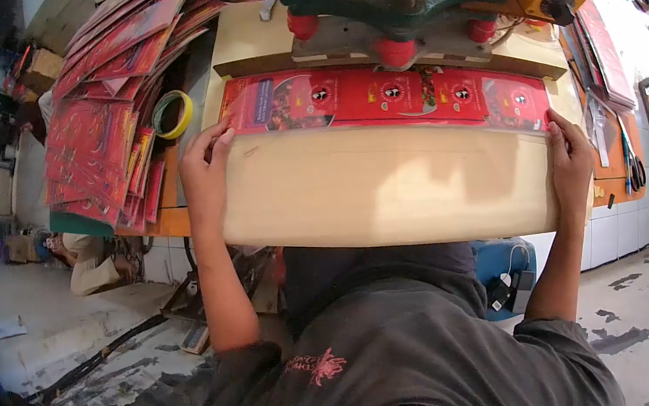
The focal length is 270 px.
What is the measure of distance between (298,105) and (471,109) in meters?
0.26

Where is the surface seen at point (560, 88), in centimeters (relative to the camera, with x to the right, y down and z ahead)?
(41.7, -20.7, 30.9)

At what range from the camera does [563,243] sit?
29.1cm

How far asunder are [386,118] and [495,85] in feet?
0.63

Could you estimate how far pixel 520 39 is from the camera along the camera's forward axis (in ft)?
1.05

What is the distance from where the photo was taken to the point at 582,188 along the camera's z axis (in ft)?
0.84

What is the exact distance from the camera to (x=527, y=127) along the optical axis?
31.5cm

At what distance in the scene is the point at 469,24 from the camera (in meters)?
0.22

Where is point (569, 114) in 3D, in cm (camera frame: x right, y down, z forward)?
(42.0, -15.4, 30.3)

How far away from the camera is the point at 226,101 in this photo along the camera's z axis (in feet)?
1.31

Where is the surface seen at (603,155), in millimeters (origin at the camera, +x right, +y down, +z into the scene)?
(511, -85, 285)

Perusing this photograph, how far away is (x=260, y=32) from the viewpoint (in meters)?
0.39

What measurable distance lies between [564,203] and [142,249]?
1914 mm

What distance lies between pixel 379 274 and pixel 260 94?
379 mm

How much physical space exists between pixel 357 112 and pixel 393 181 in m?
0.11

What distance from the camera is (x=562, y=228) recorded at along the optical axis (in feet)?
0.96

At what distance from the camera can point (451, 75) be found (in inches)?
13.59
